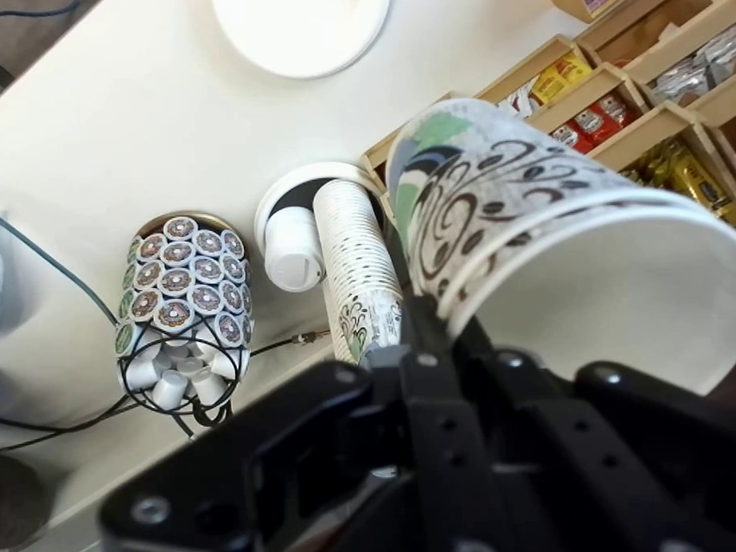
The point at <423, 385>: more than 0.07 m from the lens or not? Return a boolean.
True

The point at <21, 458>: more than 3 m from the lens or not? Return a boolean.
False

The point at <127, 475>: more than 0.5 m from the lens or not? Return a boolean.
True

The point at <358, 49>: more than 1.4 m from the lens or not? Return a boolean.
False

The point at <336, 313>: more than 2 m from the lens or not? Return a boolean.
False

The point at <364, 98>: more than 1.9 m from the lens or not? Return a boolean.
False

